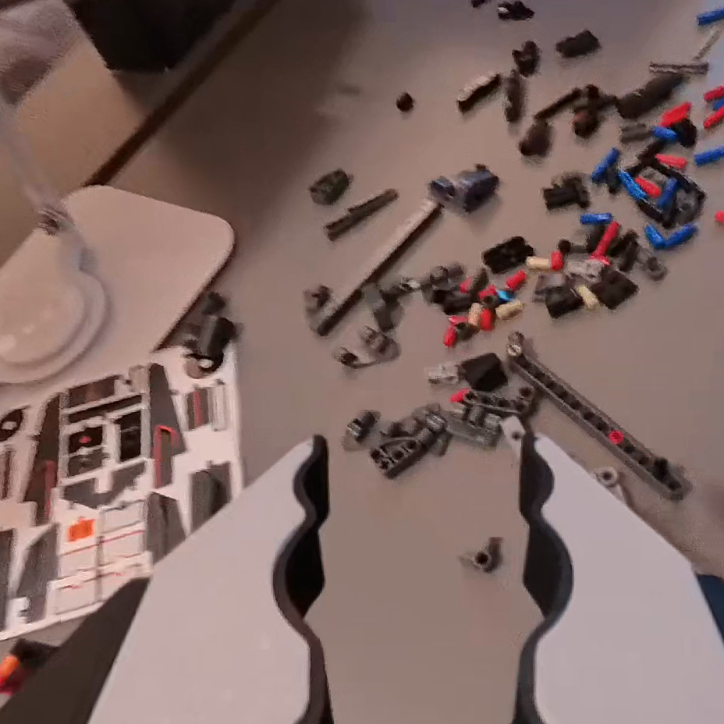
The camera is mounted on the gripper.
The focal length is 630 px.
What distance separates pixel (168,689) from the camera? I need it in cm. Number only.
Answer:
7.1
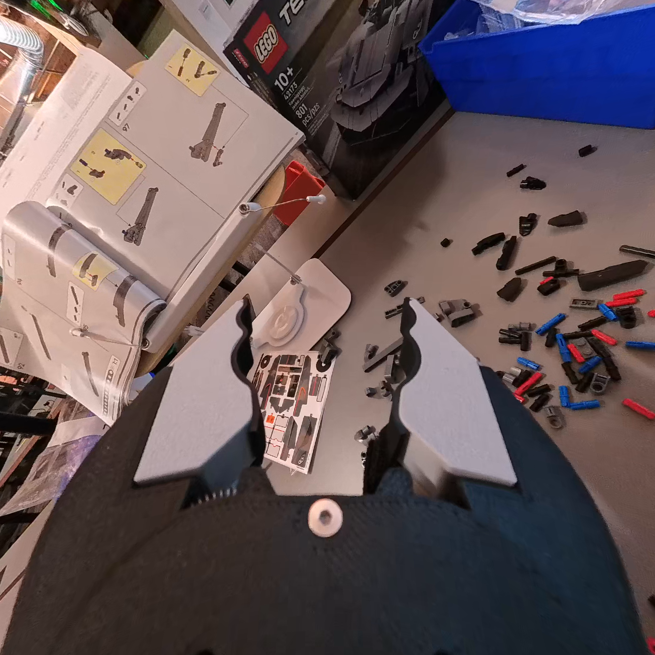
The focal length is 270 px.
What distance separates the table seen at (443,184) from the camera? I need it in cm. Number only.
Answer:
37.4
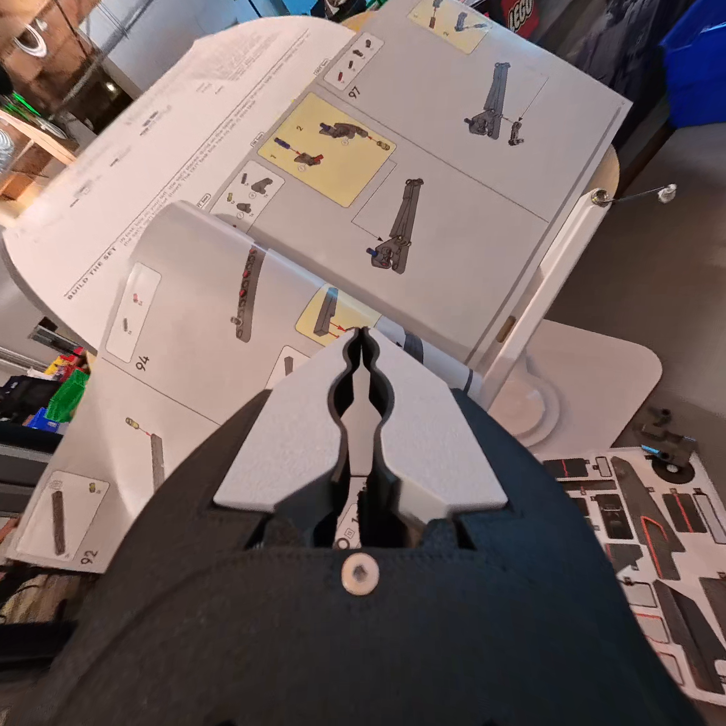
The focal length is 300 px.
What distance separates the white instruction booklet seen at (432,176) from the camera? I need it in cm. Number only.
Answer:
19.5
